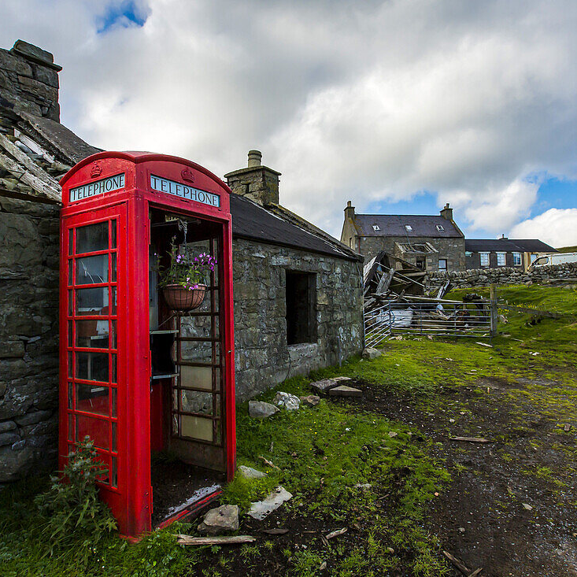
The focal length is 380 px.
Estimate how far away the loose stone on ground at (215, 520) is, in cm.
326.6
